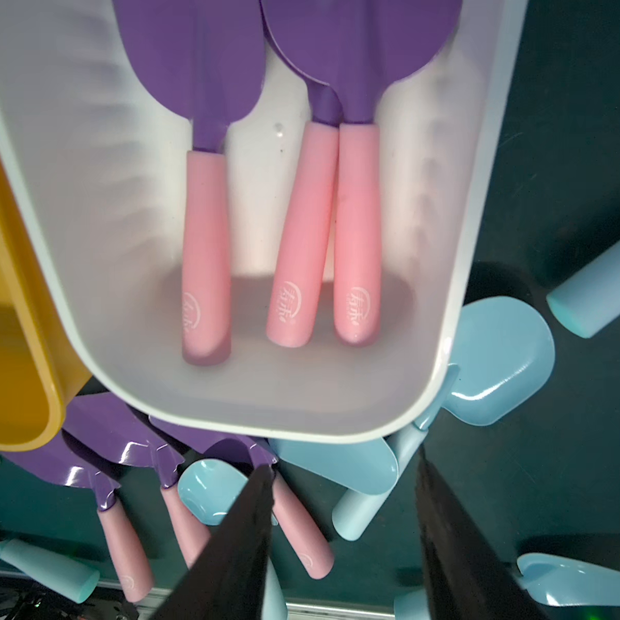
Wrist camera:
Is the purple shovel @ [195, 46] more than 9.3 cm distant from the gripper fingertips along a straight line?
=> Yes.
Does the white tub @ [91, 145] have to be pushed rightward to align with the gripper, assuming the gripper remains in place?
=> Yes.
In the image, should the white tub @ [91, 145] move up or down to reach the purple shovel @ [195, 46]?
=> up
